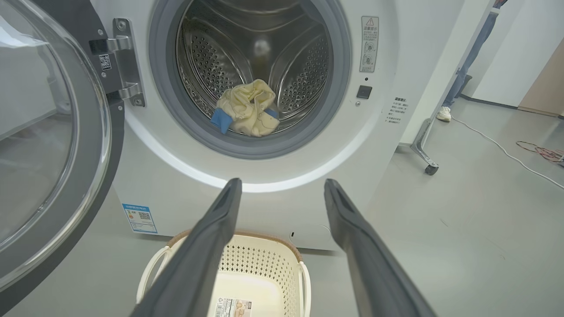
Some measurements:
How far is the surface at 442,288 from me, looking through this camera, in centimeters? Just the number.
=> 59.1
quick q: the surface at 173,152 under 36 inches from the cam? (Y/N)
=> Y
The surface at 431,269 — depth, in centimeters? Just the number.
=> 63.9
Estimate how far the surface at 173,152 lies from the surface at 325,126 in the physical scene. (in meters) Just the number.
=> 0.314
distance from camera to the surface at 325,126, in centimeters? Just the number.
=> 42.1
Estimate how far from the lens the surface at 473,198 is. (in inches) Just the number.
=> 37.8
